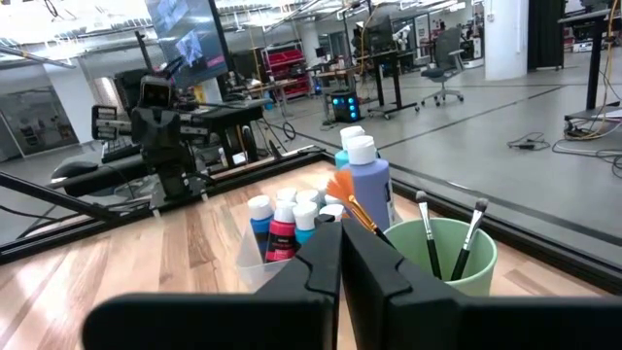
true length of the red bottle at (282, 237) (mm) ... 66
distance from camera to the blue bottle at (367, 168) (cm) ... 30
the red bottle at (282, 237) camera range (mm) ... 360
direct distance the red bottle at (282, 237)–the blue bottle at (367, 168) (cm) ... 13
